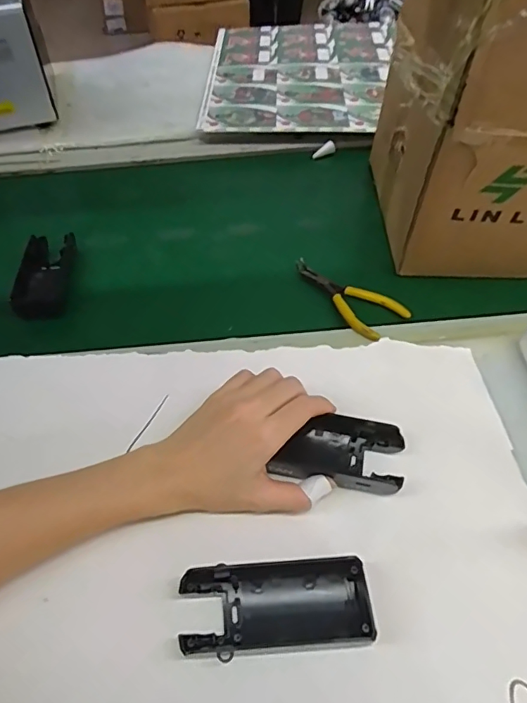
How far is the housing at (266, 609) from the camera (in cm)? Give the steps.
Opposite edges: (178, 637), (373, 611)
Actual span ≈ 11.7 cm
Apparent span = √((373 − 178)² + (637 − 611)²) = 197 px
Focal length ≈ 500 px
Depth = focal length × actual span / apparent span = 500 × 11.7 / 197 = 29.7 cm
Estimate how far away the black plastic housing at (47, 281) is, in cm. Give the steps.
Opposite edges: (67, 233), (47, 319)
Actual span ≈ 9.1 cm
Apparent span = √((67 − 47)² + (319 − 233)²) = 88 px
Depth = focal length × actual span / apparent span = 500 × 9.1 / 88 = 51.7 cm
